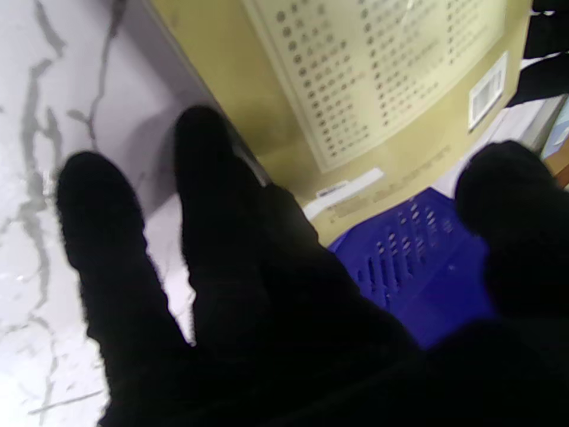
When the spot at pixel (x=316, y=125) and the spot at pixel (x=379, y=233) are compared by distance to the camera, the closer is the spot at pixel (x=316, y=125).
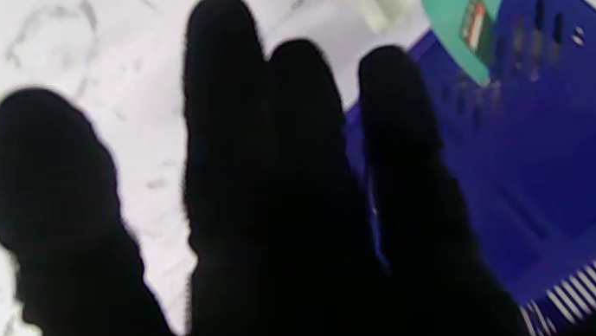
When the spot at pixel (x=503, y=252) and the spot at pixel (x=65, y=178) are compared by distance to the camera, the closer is the spot at pixel (x=65, y=178).
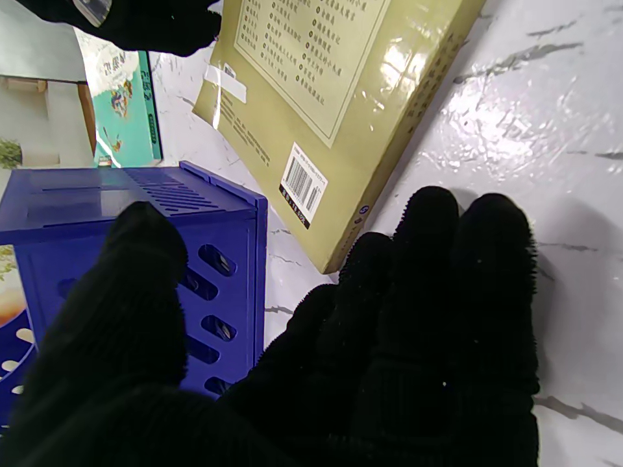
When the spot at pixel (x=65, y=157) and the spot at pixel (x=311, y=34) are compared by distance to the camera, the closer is the spot at pixel (x=311, y=34).
